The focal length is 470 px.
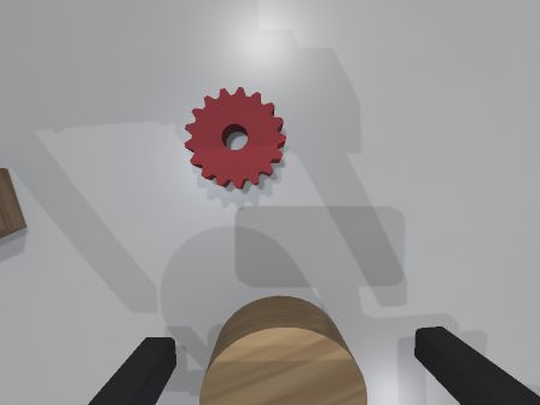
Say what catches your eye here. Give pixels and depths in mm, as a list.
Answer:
- cylinder (282,388): 134 mm
- gear (230,122): 159 mm

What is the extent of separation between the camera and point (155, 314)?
0.587 feet

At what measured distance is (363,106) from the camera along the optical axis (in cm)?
17.9

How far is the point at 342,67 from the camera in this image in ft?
0.587

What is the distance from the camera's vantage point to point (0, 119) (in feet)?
0.582

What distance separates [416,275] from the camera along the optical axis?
180mm

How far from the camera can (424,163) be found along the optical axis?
180 millimetres

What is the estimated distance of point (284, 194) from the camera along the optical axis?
0.179m
